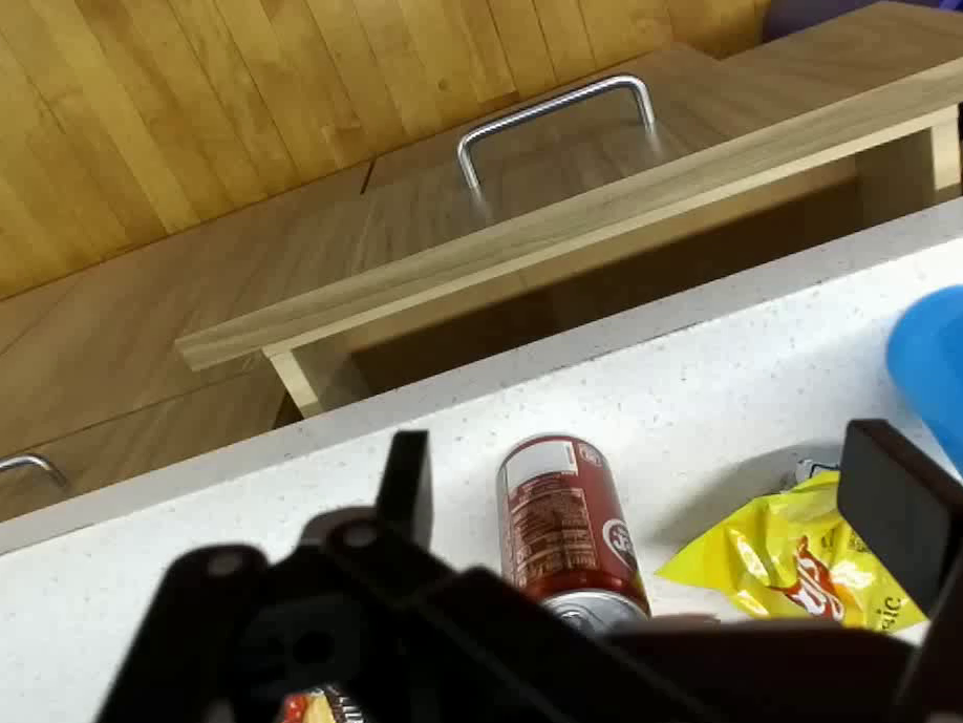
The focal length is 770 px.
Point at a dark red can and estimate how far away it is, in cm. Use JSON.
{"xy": [566, 552], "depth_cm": 29.5}
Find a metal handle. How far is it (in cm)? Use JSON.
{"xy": [21, 460], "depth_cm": 50.9}
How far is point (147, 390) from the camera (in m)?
0.605
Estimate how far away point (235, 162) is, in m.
1.137
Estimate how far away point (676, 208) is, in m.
0.378
